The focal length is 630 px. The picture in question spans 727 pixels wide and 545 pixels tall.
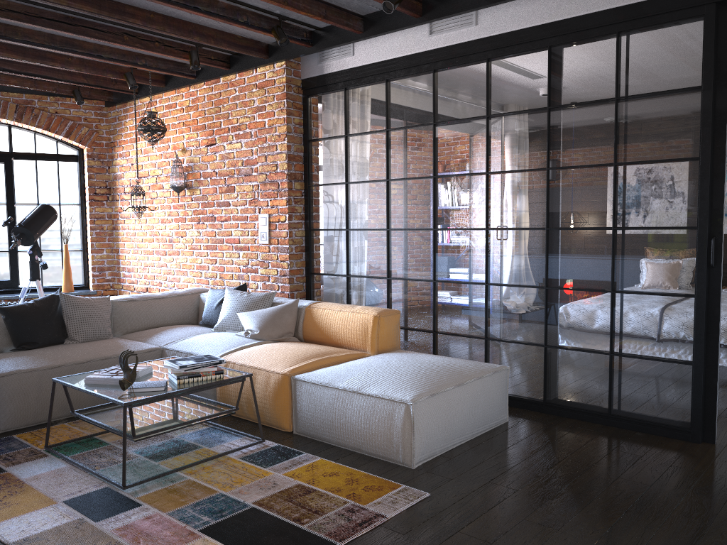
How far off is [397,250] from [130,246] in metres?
3.55

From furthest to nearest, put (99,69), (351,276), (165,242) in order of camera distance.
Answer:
1. (165,242)
2. (99,69)
3. (351,276)

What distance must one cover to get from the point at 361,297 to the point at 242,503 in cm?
249

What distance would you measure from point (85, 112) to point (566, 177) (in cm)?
544

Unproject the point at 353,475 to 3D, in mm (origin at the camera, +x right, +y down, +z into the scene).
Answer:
(-46, 965, 3049)

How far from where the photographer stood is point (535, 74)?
3.97 m

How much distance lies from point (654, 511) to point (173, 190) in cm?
517

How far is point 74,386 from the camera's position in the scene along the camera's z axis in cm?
323

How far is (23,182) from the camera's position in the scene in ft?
131

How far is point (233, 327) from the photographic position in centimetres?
482

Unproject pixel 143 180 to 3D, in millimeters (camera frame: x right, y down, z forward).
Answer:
(-2331, -1019, 6680)

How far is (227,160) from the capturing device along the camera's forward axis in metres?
5.73

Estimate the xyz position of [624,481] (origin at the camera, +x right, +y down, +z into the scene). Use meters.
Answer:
(1.23, 0.97, 2.98)

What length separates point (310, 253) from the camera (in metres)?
5.39

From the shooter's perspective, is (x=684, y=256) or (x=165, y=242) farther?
(x=165, y=242)

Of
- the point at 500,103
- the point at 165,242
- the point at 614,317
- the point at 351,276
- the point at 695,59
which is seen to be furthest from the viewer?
the point at 165,242

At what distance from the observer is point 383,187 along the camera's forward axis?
4.82m

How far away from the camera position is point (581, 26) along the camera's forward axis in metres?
3.74

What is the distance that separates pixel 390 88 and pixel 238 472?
2993 millimetres

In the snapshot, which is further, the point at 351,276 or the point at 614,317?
the point at 351,276

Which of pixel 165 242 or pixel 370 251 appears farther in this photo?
pixel 165 242

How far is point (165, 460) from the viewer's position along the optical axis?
3.28 meters

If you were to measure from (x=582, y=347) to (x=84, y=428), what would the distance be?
308 centimetres
